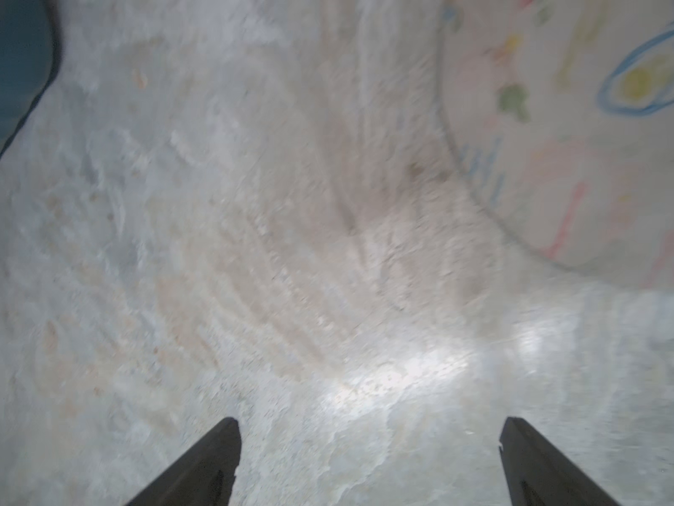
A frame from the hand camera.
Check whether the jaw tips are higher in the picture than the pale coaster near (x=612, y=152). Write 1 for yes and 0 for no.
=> 0
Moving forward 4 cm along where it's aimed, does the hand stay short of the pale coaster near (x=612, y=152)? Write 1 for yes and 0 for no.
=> 1
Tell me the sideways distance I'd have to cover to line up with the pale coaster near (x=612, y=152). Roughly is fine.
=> right by 9 cm
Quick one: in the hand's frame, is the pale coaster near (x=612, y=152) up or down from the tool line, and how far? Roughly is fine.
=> up by 7 cm
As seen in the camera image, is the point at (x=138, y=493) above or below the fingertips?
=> below
